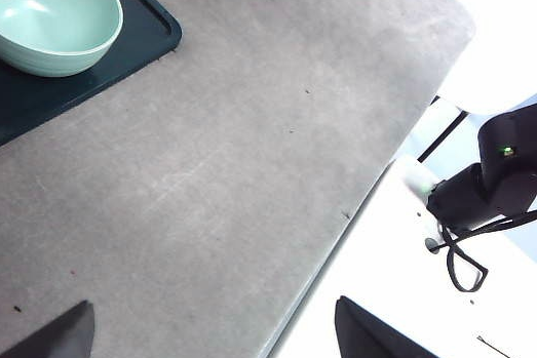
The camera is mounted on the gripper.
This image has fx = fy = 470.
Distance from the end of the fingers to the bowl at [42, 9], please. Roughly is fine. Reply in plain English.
Looks like 398 mm.
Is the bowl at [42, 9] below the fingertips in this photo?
No.
